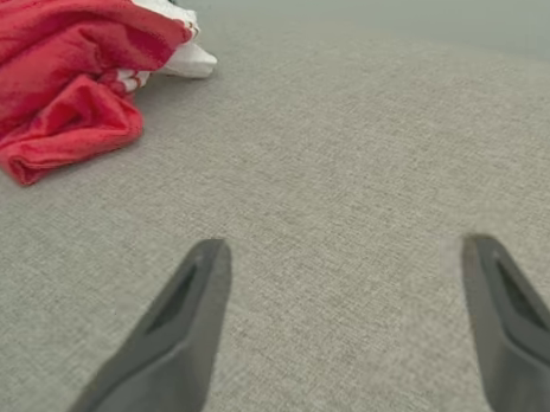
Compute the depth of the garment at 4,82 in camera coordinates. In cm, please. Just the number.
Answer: 30.8
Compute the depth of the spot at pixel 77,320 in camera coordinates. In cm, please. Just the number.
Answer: 22.6
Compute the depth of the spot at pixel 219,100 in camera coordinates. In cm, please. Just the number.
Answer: 35.1
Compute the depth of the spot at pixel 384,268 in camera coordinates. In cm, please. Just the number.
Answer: 21.7
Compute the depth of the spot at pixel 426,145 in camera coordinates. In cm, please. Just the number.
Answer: 27.9
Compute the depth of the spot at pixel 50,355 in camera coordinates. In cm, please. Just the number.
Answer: 21.6
